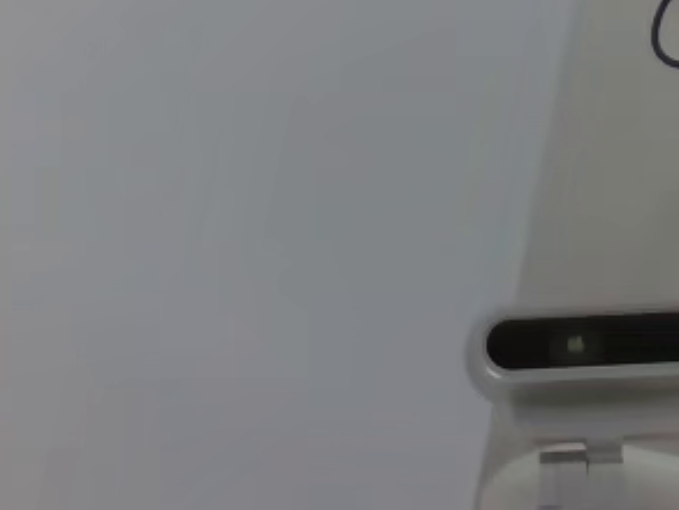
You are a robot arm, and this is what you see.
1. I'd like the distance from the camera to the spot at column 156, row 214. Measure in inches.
34.3 in.
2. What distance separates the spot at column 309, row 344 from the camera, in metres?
0.868 m.
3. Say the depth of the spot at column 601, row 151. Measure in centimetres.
154.3 cm.
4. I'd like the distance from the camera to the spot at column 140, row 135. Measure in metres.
0.874 m.
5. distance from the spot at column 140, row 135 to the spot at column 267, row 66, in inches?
3.5 in.
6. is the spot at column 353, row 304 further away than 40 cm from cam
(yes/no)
Yes.
